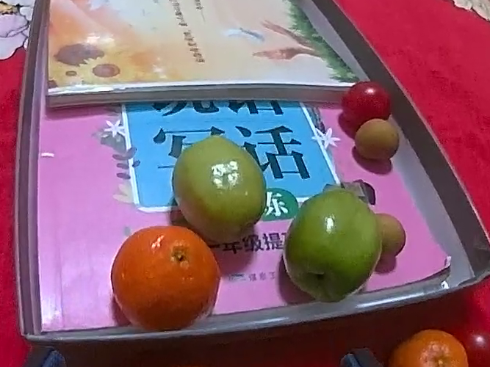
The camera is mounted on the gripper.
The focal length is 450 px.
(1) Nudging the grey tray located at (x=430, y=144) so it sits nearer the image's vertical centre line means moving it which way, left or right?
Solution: left
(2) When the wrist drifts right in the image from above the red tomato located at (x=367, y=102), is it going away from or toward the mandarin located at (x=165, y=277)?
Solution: away from
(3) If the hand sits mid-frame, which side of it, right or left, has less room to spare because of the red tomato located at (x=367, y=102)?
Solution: right
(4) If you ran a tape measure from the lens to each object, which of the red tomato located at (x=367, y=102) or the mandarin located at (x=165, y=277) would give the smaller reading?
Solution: the mandarin
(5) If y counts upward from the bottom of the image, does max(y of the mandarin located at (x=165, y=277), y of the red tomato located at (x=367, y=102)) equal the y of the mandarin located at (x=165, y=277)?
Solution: no
